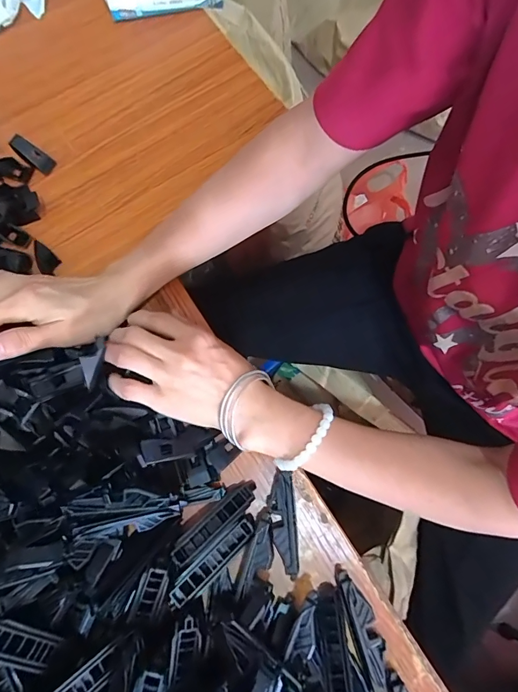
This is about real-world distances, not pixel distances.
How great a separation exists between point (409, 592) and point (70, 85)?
0.70 metres

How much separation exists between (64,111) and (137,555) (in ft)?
1.50

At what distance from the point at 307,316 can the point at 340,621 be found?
317 millimetres

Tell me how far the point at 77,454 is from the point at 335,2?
134.5 cm

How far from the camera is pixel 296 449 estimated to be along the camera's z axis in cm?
29.8

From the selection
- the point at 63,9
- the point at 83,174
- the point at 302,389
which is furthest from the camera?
the point at 302,389

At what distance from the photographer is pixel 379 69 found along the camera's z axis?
0.25 meters

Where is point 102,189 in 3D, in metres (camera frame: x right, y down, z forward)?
(-0.162, -0.163, 0.401)

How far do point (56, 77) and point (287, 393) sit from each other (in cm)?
55.1

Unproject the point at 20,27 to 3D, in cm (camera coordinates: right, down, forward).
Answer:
(-28.0, -37.3, 45.1)

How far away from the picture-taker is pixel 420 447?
294 mm

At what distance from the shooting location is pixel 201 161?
405 mm

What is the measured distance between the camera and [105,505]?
281 mm

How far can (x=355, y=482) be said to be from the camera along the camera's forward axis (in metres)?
0.29

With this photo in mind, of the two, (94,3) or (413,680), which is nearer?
(413,680)

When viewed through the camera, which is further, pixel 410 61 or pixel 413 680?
pixel 413 680

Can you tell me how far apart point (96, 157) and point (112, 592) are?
0.40 m

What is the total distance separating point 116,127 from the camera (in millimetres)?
418

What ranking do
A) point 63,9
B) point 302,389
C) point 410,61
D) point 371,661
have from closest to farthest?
point 410,61, point 371,661, point 63,9, point 302,389

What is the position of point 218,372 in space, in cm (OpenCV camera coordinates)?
(-3.0, 2.0, 29.2)

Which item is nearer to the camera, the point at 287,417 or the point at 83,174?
the point at 287,417

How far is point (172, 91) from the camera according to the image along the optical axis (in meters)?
0.43

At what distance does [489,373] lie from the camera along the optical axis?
0.919 feet
